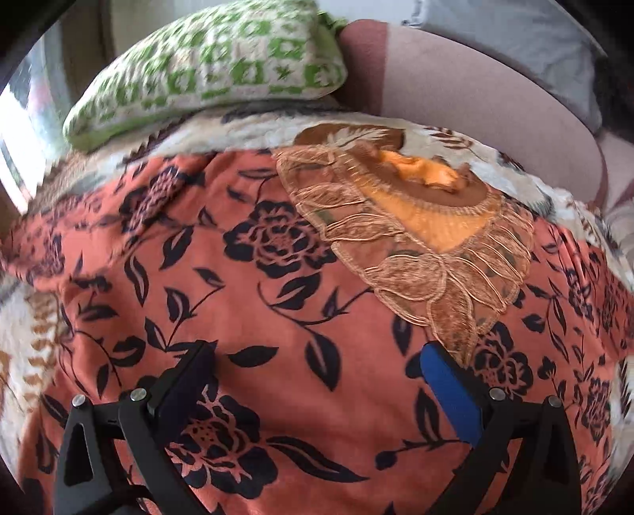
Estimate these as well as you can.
Q: Compute the depth difference, the spot at (386, 257) minus the spot at (227, 447). (in mm) No need to be exact.
A: 67 millimeters
Q: From this vantage point, how far off is the spot at (452, 323) in mm? No need to be exact.
A: 125 millimeters
Q: distance camera the spot at (185, 119)
(in mm) No need to be exact.
A: 267 millimeters
Q: Looking at this photo, what's the depth of the spot at (375, 405) in mm? No need to be exact.
A: 98 millimeters
Q: What is the true 3D distance from the spot at (452, 323) to the spot at (386, 257) in mm? No need to be exact.
A: 59 millimeters
Q: What's the distance to the spot at (232, 455) from the camera position in mm? No need to be exact.
A: 79 millimeters
Q: The spot at (240, 261) — depth in mm? No need to be exact.
A: 139 millimeters
